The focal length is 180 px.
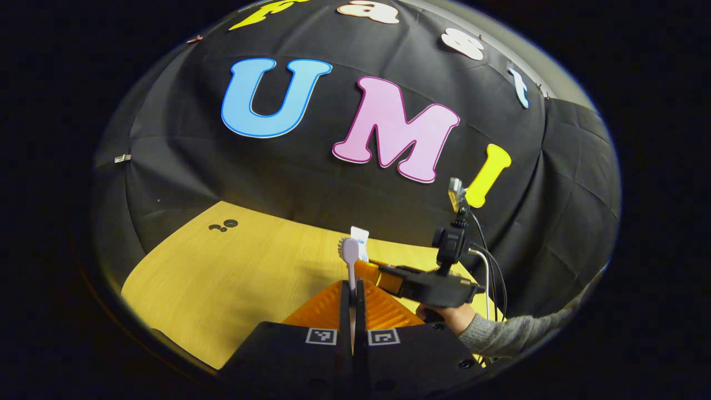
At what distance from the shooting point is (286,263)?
44.7 cm

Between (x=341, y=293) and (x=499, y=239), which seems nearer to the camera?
(x=341, y=293)

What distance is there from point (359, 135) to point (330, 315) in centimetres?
51.0

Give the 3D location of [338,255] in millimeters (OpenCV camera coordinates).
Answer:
(-55, 189, 556)

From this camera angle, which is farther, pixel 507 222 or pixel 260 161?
pixel 507 222

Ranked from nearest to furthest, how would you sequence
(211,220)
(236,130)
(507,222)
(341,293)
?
(341,293), (236,130), (211,220), (507,222)

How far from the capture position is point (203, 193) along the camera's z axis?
0.524 m

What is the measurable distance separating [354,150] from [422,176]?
0.823ft

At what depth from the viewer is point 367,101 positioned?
0.438 m

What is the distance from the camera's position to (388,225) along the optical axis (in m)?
0.680

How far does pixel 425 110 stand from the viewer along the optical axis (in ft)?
1.496

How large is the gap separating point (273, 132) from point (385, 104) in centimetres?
34.7

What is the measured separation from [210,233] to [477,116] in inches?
39.81

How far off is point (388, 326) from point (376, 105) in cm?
54.9

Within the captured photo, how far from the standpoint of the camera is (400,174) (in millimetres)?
567

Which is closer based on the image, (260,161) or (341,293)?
(341,293)

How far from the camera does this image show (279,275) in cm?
39.5

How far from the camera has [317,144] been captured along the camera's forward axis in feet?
1.643

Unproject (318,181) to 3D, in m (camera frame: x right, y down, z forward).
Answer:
(-0.119, -0.082, 0.570)

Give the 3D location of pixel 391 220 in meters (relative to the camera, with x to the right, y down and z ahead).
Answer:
(0.139, 0.073, 0.667)

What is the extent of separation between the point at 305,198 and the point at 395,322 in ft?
1.867

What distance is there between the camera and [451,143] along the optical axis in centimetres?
51.4

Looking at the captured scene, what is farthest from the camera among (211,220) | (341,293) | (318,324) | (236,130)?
(211,220)
